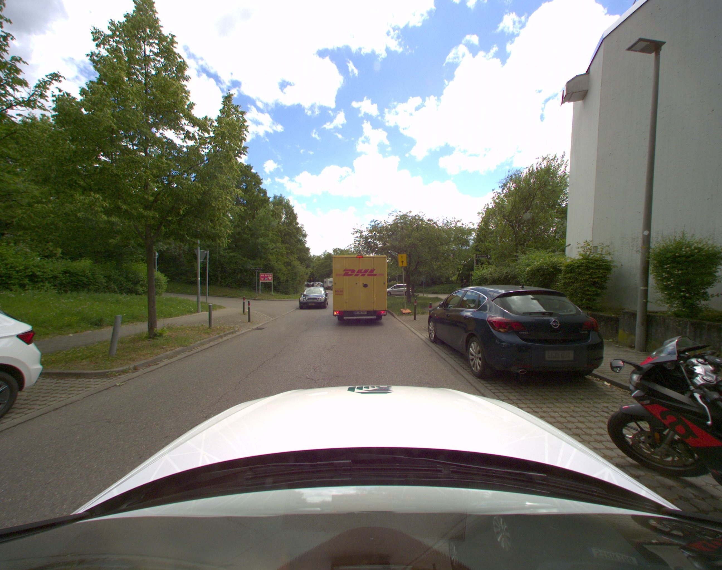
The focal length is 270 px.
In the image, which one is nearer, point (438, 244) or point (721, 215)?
point (721, 215)

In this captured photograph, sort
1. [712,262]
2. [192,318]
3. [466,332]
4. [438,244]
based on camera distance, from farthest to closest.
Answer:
1. [438,244]
2. [192,318]
3. [712,262]
4. [466,332]

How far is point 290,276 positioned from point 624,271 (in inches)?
1041

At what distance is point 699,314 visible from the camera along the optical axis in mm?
4996

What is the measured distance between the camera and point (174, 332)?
7762mm

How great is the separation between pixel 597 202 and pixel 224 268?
26910 millimetres

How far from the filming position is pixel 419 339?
7.43 metres

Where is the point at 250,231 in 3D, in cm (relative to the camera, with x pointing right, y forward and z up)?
(-1123, 2617, 493)

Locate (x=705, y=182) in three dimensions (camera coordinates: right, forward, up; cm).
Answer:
(720, 572, 211)

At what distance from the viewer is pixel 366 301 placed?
10.3 metres

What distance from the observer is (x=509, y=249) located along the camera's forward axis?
48.0 feet

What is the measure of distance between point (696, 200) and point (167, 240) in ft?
40.4

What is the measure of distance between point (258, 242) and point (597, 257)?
81.5 ft

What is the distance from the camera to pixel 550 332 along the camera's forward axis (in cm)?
381

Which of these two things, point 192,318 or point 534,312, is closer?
point 534,312

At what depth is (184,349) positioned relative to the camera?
20.5 ft

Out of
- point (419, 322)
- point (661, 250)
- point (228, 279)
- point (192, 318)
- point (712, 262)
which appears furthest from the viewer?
point (228, 279)

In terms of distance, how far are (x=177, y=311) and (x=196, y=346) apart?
22.0 feet

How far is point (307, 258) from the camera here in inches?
1504

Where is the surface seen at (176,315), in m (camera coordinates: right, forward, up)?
(-8.10, 11.56, -1.34)

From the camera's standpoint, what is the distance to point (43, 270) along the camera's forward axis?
983 cm

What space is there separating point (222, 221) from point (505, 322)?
716cm
